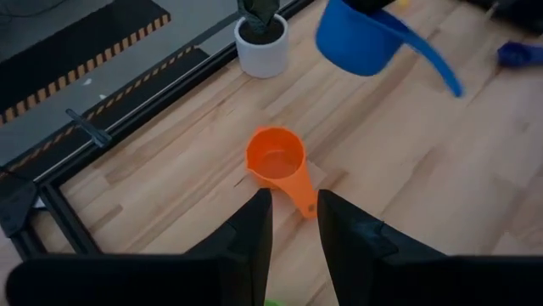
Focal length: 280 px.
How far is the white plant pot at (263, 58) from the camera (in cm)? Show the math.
True span ≈ 9.0 cm
Edges: (237, 48), (288, 45)
Span in pixels = sqrt((288 - 237)^2 + (48 - 45)^2) = 51 px
Distance = focal length * true span / span in pixels = 280 * 9.0 / 51 = 49.4 cm
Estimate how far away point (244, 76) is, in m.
0.527
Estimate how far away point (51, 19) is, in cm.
191.0
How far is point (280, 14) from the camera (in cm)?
58.9
